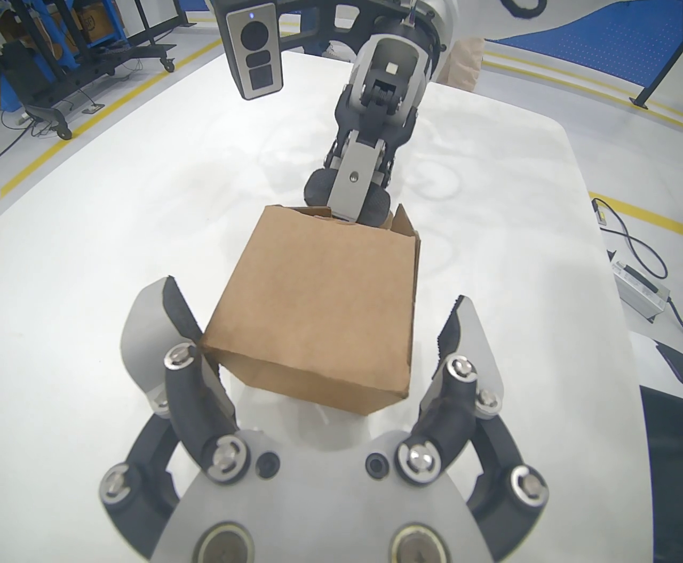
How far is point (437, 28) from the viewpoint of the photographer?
16.9 cm

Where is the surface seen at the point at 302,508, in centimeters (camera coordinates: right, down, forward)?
(-0.5, 4.6, 5.1)

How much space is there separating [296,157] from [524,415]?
314 millimetres

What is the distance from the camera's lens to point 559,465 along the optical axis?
0.489ft

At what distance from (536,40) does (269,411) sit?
11.618 ft

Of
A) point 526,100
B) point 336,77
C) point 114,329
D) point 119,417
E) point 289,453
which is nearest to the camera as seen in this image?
point 289,453

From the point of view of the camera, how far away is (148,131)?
0.301 metres

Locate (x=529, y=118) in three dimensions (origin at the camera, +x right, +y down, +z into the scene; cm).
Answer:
(32.4, -26.9, 38.3)

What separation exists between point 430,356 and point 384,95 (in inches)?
6.56

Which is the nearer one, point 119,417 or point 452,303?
point 119,417

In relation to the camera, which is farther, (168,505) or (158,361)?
(158,361)

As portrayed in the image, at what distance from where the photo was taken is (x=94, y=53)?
160.1cm

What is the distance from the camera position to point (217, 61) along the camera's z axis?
1.360ft

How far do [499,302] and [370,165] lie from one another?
0.158 meters

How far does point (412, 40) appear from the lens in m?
0.159

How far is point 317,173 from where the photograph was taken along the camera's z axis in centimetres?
16.8

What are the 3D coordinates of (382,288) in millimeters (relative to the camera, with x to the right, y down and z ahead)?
(25, 1, 113)

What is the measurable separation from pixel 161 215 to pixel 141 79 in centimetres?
252.7

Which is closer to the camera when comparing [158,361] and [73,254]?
[158,361]

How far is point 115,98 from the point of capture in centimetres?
164.8

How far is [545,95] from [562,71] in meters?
0.564

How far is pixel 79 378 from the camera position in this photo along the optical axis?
0.159 m

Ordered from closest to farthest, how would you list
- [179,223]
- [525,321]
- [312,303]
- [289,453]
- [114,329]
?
[289,453], [312,303], [114,329], [525,321], [179,223]
